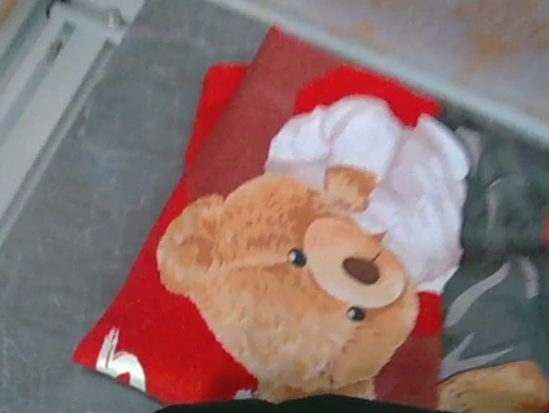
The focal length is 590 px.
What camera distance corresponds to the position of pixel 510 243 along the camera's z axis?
0.306 m

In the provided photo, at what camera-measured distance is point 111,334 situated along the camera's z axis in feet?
0.849

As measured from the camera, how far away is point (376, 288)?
0.277 meters

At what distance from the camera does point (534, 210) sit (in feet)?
1.024

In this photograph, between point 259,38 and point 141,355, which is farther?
point 259,38

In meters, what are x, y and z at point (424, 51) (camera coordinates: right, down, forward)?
(0.093, -0.097, 0.388)

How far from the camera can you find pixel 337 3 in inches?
15.11

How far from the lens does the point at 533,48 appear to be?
366mm

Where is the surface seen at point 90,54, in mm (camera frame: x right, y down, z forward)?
(-114, -94, 365)

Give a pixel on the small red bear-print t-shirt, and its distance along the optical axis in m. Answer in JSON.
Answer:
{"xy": [352, 270], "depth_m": 0.282}

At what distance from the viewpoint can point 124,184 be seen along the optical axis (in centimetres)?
32.1

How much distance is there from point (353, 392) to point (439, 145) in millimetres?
136

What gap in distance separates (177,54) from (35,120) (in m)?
0.093

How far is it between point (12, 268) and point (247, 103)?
0.148 meters

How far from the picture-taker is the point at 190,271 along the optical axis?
0.267 m

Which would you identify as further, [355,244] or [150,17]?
[150,17]

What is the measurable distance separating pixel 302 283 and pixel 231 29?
0.182 meters

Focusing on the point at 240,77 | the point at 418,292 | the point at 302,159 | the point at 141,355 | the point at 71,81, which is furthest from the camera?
the point at 71,81
